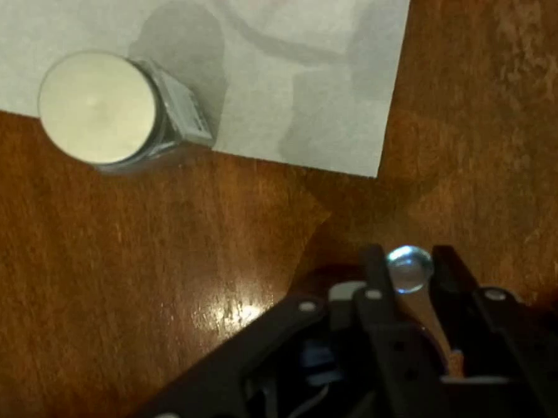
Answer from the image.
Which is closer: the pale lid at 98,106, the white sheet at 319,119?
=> pale lid
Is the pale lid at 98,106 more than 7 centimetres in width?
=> no
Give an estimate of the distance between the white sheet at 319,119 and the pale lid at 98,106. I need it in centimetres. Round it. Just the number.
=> 14
